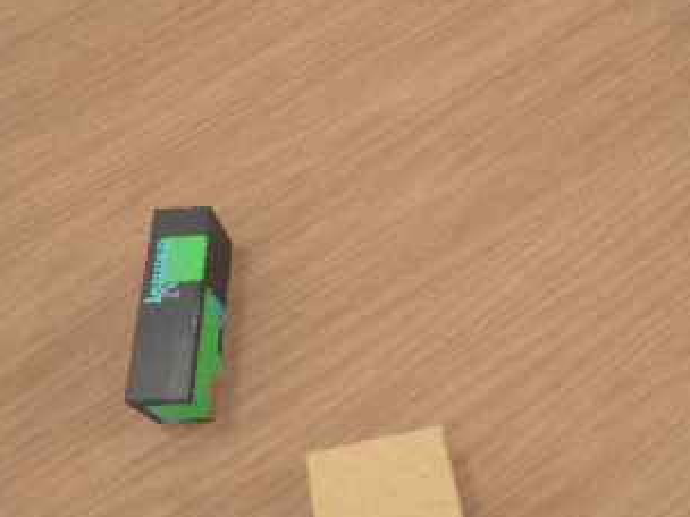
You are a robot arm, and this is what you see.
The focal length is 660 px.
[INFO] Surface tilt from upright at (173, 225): 90°
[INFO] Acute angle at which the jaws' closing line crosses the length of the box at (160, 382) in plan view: 89°
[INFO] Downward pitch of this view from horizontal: 60°
